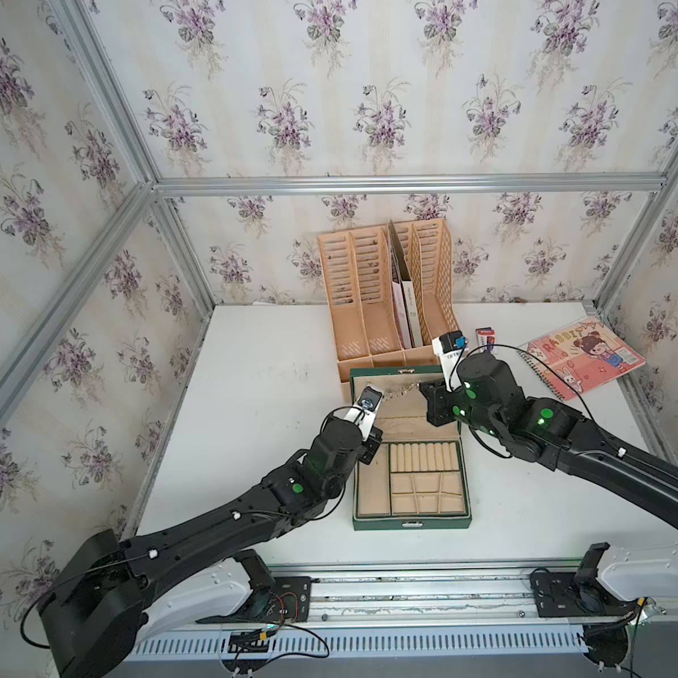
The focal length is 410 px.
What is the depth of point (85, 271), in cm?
73.7
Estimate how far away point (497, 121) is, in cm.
89.4
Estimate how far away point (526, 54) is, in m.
0.803
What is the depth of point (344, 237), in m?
1.025
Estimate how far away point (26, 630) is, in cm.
41.5
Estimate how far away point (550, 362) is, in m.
1.095
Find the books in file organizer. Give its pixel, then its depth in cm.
(407, 291), 86.8 cm
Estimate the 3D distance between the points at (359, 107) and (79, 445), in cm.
85.9
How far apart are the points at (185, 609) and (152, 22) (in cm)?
95.2
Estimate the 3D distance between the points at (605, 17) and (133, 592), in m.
1.124
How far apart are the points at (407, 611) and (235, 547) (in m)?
0.387
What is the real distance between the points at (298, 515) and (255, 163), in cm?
77.8
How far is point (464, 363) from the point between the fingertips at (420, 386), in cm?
18.8
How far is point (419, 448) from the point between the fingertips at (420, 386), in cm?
19.4
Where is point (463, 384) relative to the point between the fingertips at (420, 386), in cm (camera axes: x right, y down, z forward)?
4.5, -2.4, -19.1
